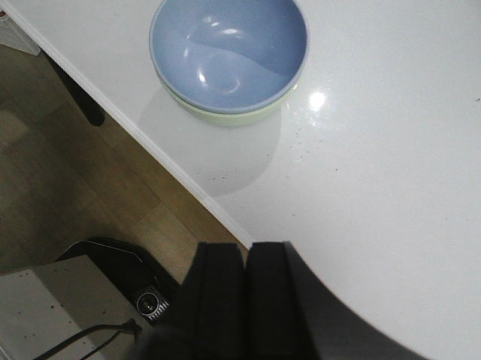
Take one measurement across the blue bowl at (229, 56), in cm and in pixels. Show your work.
Real size ~ 12.8 cm
Edge pixels: (151, 57), (305, 57)
Size in pixels = 305 - 151 = 154 px
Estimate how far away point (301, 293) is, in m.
0.085
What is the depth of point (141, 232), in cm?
112.2
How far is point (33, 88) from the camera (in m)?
1.297
